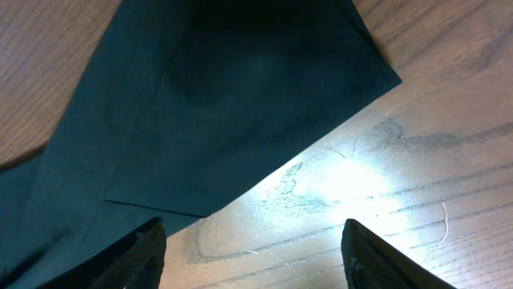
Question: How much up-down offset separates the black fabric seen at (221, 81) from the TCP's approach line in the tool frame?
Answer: Up 4.2 centimetres.

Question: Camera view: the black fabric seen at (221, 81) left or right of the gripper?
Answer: Left.

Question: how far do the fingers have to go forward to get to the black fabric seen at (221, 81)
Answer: 7.6 centimetres.

